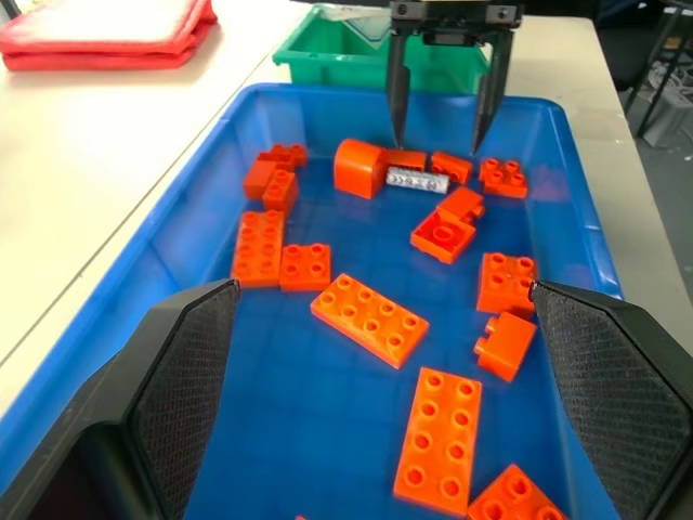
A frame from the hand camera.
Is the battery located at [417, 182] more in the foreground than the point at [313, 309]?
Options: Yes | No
No

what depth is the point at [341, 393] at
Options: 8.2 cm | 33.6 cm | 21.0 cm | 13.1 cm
21.0 cm

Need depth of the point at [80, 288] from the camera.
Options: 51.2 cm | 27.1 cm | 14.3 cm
27.1 cm

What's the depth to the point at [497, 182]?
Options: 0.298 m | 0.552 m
0.298 m

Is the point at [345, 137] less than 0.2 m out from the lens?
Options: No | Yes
No

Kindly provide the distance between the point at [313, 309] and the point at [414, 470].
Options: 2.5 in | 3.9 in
3.9 in

